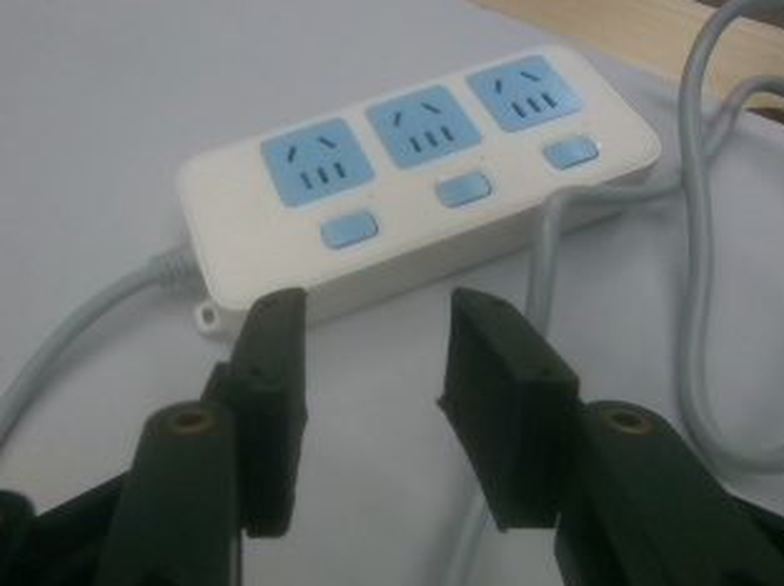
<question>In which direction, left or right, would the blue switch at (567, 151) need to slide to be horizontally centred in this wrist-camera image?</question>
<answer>Left</answer>
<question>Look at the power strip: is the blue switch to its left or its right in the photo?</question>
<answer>Right</answer>
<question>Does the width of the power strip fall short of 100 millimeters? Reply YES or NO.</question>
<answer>YES</answer>
